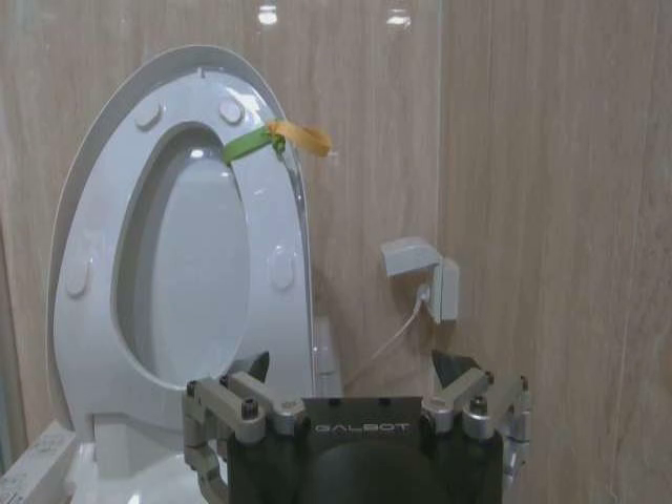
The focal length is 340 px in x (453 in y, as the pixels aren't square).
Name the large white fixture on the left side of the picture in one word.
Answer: Toilet
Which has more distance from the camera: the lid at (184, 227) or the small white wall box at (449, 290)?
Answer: The small white wall box
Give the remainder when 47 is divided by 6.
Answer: The remainder is 5
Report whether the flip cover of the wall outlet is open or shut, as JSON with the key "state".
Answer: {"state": "open"}
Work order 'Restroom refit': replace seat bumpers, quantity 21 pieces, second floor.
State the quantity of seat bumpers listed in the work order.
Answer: 21 pieces
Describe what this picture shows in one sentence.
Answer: A robot gripper is in front of a white toilet with its seat raised and colored strips tied to it, next to a wood-look wall with a white outlet that has a cord plugged in.
